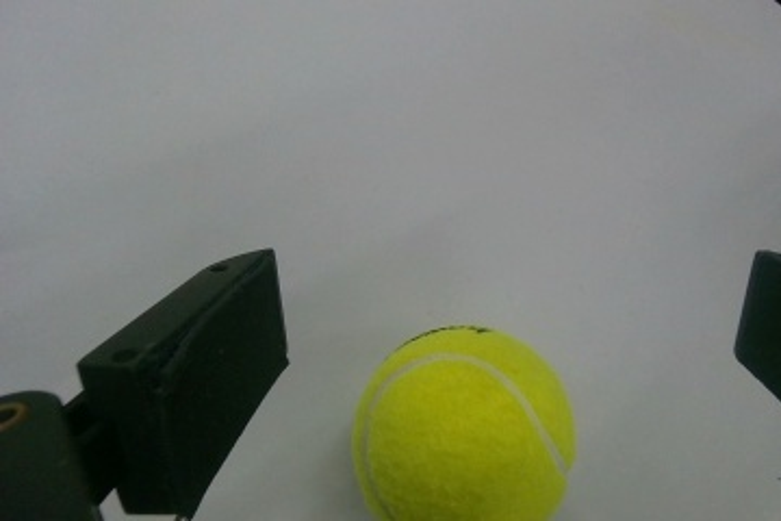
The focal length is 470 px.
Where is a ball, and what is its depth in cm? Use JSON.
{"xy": [465, 428], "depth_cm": 11.6}
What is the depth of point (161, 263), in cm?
17.8
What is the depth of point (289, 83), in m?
0.231
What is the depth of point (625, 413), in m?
0.199
